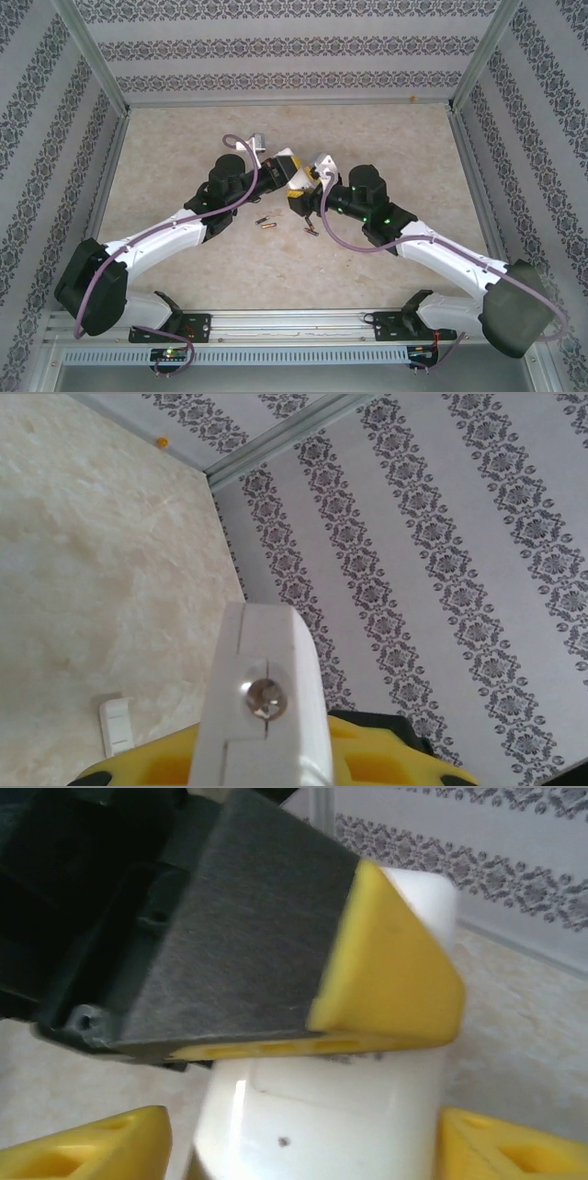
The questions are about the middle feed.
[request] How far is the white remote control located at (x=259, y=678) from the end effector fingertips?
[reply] about 3.8 cm
